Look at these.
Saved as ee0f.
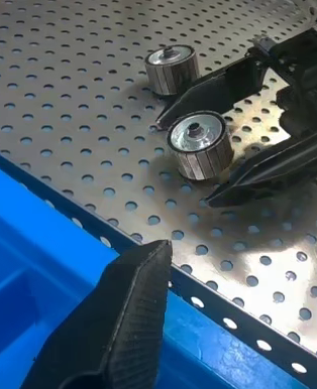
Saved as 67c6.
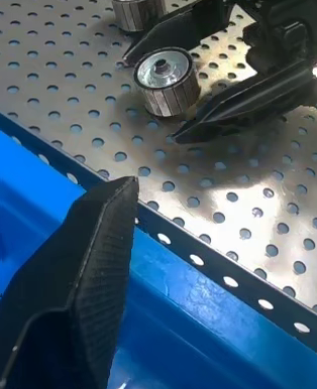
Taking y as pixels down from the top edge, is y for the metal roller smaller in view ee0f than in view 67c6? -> no
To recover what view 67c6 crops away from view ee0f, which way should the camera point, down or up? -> up
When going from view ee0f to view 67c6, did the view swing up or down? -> down
